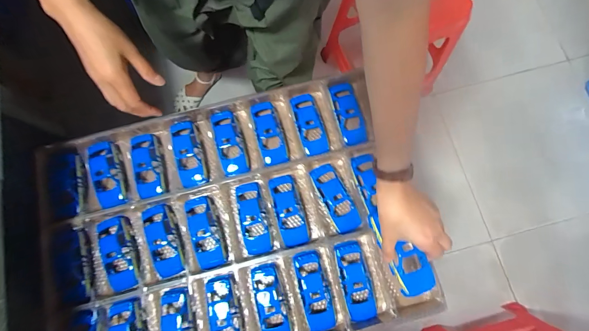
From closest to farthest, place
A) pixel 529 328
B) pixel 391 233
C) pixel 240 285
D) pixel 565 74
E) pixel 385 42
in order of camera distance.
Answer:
pixel 385 42 → pixel 391 233 → pixel 240 285 → pixel 529 328 → pixel 565 74

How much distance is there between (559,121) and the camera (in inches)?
45.66

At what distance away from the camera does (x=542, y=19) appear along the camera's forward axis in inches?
50.35

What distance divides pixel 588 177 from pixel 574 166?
56 millimetres

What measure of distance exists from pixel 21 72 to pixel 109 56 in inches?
18.22

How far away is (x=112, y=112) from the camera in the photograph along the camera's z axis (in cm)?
78.8

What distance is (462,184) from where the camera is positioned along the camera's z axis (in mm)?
1144

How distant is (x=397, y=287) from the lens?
21.09 inches

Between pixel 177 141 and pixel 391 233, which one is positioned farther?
pixel 177 141

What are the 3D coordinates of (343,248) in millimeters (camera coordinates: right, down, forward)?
(88, 148, 527)

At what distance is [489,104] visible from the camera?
1208 millimetres

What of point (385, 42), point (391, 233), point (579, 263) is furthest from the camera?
point (579, 263)

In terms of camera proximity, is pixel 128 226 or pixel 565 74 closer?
pixel 128 226

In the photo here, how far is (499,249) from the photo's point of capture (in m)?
1.073

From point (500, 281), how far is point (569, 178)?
480mm

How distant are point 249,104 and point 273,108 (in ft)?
0.154

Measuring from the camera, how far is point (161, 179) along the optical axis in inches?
22.09

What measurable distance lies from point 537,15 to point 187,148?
5.182 feet

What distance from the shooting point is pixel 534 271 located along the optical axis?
3.454 ft

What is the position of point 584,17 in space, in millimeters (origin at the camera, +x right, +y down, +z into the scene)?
(1247, -638, 1269)

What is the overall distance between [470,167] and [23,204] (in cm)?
132.3

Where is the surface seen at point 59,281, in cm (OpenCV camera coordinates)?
(-44.5, 22.1, 55.9)

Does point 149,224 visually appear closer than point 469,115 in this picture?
Yes
